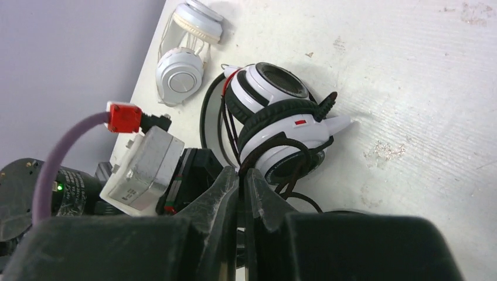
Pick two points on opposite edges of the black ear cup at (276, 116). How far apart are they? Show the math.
Real size ≈ 7.6 cm
Edge pixels: (238, 136), (308, 100)
Size in pixels = √((308 − 238)² + (136 − 100)²) = 79 px
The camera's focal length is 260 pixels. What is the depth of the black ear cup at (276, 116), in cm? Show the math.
Distance = focal length × real size / size in pixels = 260 × 7.6 / 79 = 25.0 cm
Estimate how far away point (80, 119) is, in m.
0.639
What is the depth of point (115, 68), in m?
0.637
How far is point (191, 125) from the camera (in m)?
0.473
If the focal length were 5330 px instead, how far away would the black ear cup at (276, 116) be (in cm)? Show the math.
Distance = focal length × real size / size in pixels = 5330 × 7.6 / 79 = 512.8 cm
